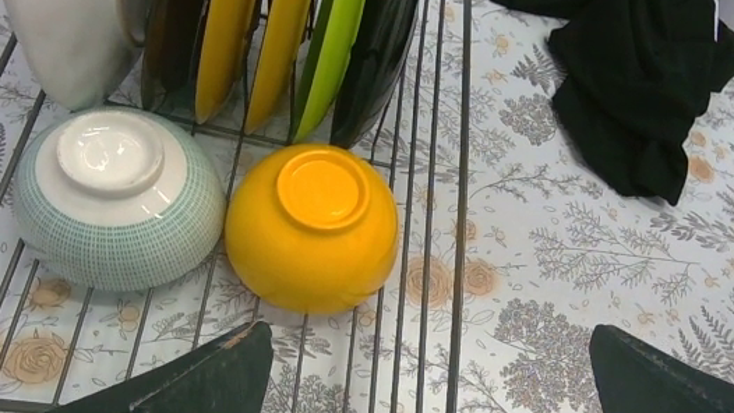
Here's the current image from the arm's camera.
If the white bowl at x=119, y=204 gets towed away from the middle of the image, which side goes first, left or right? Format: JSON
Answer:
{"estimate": "left"}
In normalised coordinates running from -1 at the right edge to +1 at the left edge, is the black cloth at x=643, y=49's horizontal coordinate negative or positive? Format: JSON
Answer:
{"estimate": "negative"}
